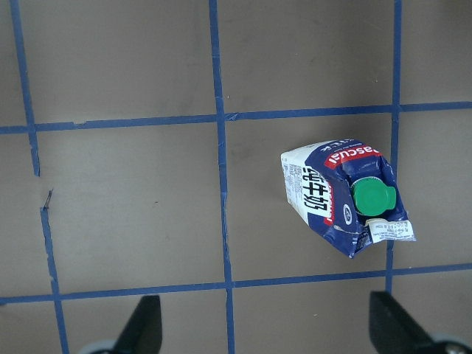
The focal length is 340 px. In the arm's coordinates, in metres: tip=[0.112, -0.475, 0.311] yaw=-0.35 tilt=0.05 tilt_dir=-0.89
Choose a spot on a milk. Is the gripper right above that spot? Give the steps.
Milk: at (342, 196)
Going straight down, the gripper lands at: (237, 192)
Gap right in the image: about 0.085 m
Gap up in the image: about 0.024 m
Image right, in the arm's axes = (cos(yaw), sin(yaw)) = (cos(-0.35), sin(-0.35)) = (0.939, -0.343)
Image up, in the arm's axes = (-sin(yaw), cos(yaw)) = (0.343, 0.939)
Move = gap right * image right + gap up * image up = 0.085 * (0.939, -0.343) + 0.024 * (0.343, 0.939) = (0.088, -0.007) m
Goal = tip + move = (0.112, -0.475) + (0.088, -0.007) = (0.200, -0.482) m
Length of the move = sqrt(0.088^2 + (-0.007)^2) = 0.088 m
Lined up (within 0.02 m)? 0.088 >= 0.02, so no
